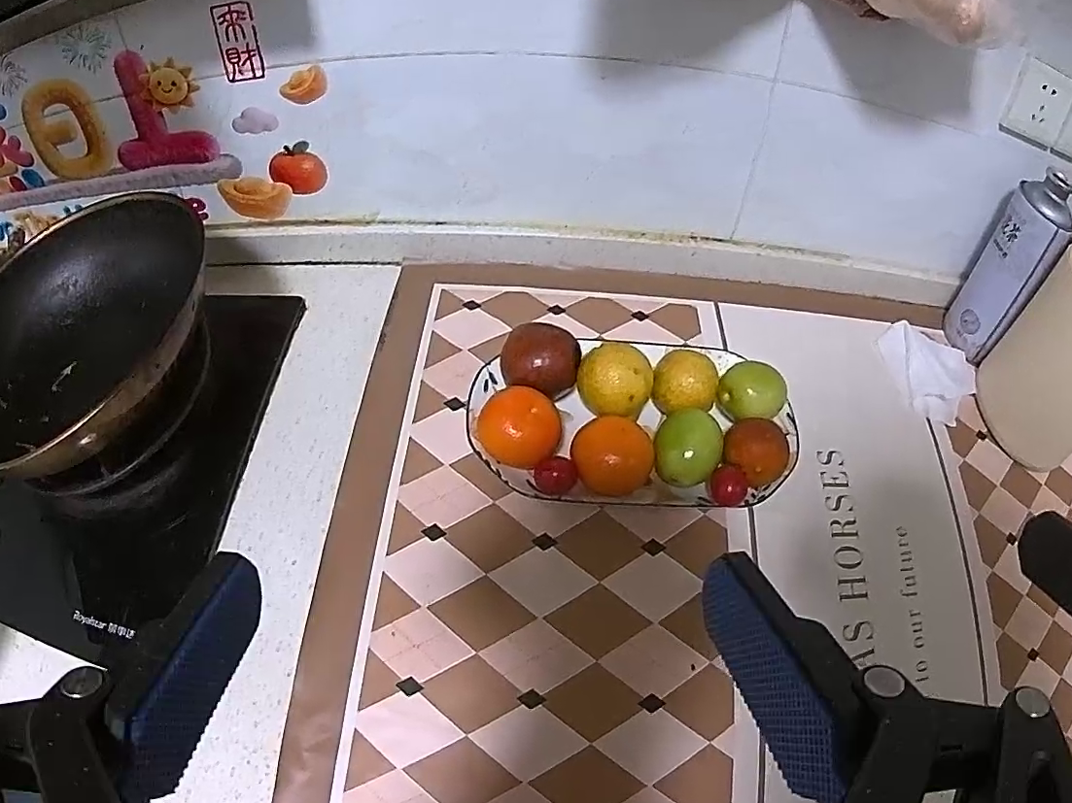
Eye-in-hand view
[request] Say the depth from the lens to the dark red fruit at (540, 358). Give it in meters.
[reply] 0.449
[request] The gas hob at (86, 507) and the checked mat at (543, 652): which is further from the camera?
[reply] gas hob
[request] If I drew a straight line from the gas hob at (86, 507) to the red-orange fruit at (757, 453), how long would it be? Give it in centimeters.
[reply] 56.0
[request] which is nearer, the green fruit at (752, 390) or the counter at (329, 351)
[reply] green fruit
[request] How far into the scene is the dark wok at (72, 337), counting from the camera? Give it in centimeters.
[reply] 49.1
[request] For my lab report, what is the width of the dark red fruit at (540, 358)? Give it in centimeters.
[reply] 6.1
